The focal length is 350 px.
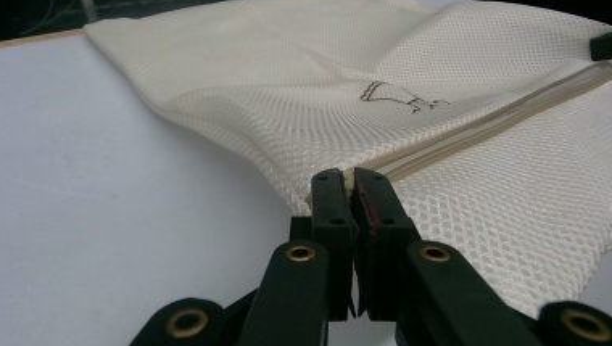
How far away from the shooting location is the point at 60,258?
202mm

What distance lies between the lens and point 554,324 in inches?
2.22

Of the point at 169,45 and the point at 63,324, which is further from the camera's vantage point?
the point at 169,45

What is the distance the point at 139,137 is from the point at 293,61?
0.178 m

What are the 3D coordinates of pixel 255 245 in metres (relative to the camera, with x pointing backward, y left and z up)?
(-0.224, 0.032, -0.046)

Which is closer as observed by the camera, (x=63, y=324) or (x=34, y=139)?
(x=63, y=324)

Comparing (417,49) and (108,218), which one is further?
(417,49)

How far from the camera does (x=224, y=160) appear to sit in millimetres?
271

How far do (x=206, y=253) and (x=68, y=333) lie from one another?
0.078 metres

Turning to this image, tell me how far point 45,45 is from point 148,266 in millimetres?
279

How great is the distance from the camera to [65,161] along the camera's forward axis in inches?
9.89

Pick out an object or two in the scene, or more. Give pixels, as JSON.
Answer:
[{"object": "tan zipper strip", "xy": [496, 116]}]

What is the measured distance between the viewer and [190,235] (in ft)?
0.731

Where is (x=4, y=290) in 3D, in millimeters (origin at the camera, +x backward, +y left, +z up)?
(-187, 161, -63)

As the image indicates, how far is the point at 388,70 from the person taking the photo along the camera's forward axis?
0.362 m

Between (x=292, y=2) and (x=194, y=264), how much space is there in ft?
1.248

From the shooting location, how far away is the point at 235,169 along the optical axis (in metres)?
0.266

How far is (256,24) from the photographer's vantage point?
1.374ft
